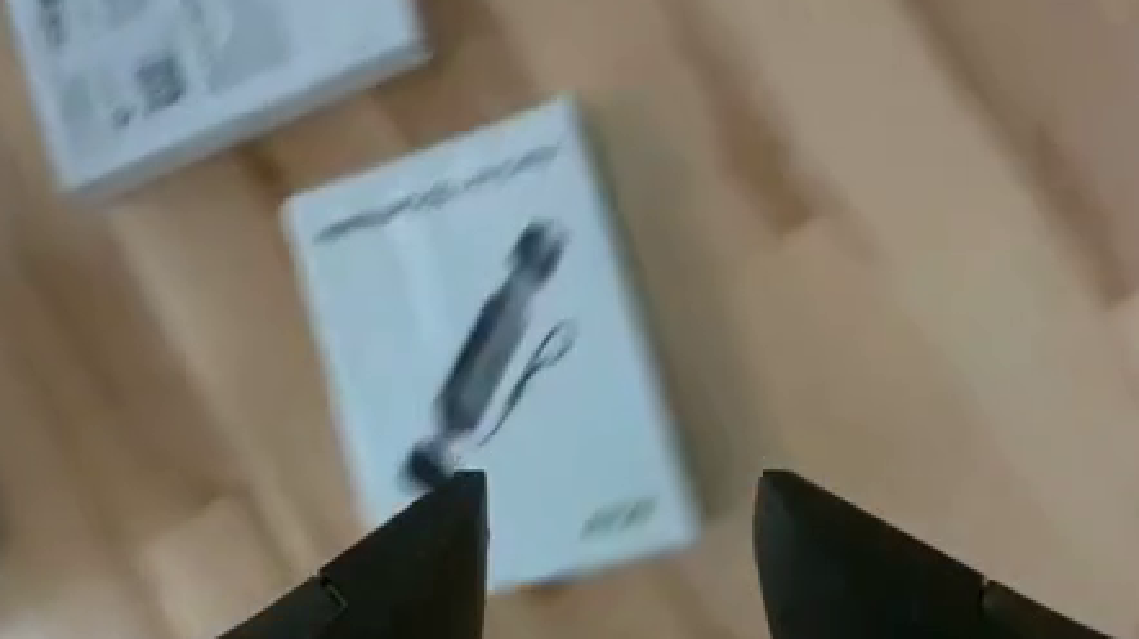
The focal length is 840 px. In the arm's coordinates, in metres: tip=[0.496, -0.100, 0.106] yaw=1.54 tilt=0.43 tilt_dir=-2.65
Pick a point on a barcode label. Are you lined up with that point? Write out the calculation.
Barcode label: pixel (161, 83)
Where the gripper would land: (700, 450)
Gap right in the image: about -0.149 m
Gap up in the image: about 0.104 m
Image right, in the arm's axes = (cos(yaw), sin(yaw)) = (cos(1.54), sin(1.54)) = (0.031, 1.000)
Image up, in the arm's axes = (-sin(yaw), cos(yaw)) = (-1.000, 0.031)
Move = gap right * image right + gap up * image up = -0.149 * (0.031, 1.000) + 0.104 * (-1.000, 0.031) = (-0.109, -0.146) m
Goal = tip + move = (0.496, -0.100) + (-0.109, -0.146) = (0.387, -0.246) m
Distance to move = sqrt((-0.109)^2 + (-0.146)^2) = 0.182 m
Lined up (within 0.02 m)? 0.182 >= 0.02, so no
